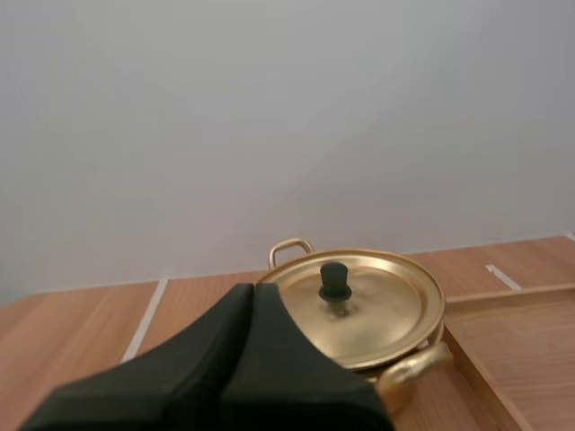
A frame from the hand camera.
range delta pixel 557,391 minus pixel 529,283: -17.3 centimeters.
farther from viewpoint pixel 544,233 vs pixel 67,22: Pixel 544,233.
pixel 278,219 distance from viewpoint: 47.4 centimeters.
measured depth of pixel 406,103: 43.5 centimeters.
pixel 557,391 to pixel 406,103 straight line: 33.3 centimeters.
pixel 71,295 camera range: 56.3 centimeters.
